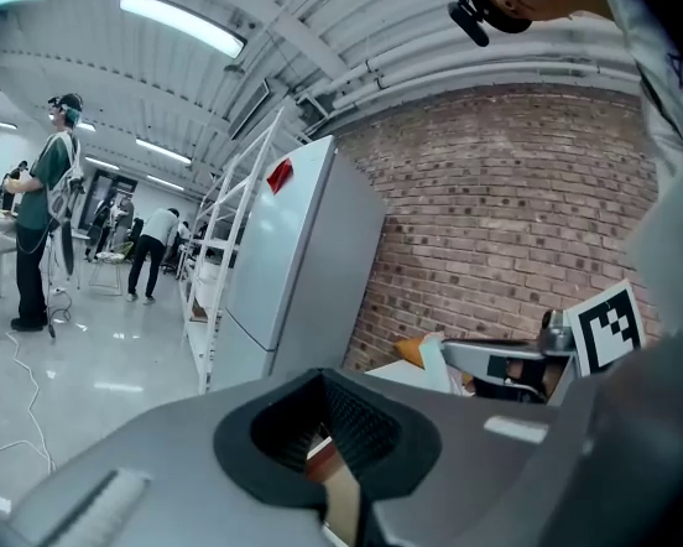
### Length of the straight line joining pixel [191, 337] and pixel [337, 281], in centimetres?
roughly 140.3 cm

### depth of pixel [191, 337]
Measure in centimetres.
roughly 123.5 cm

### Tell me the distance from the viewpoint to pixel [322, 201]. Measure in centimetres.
roughly 66.6 cm

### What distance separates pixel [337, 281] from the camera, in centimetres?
roughly 81.8 cm

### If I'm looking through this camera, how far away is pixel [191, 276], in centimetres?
roughly 185.5 cm

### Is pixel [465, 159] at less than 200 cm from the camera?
yes

